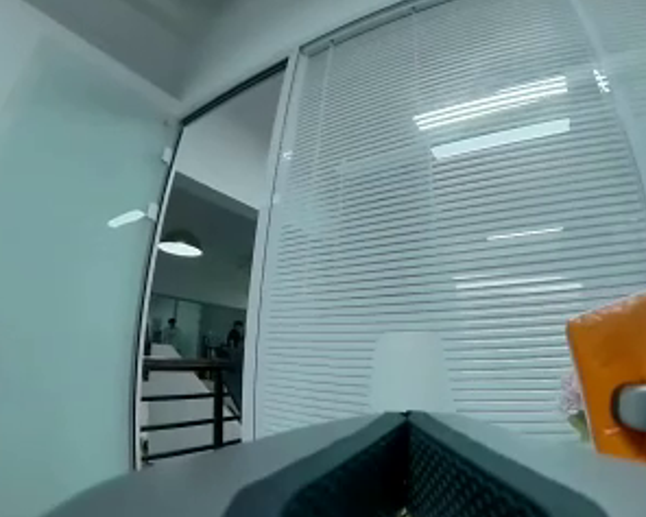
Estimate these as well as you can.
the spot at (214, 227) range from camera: 385.8 centimeters
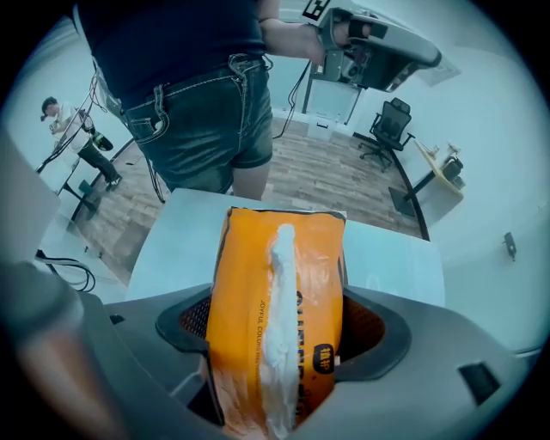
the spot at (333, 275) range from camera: 6.8 centimeters
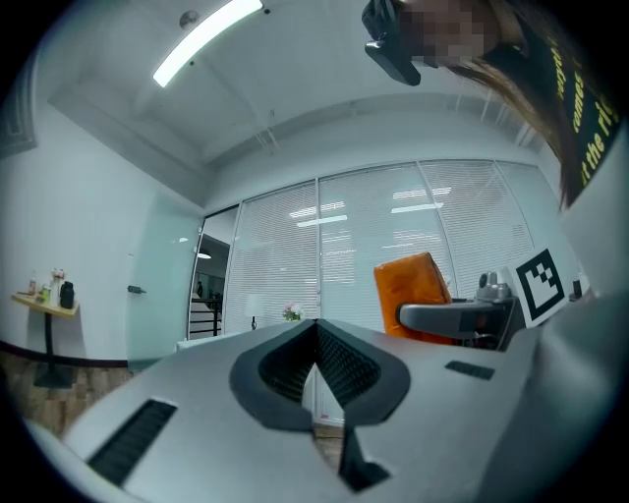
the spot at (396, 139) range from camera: 146.7 centimeters
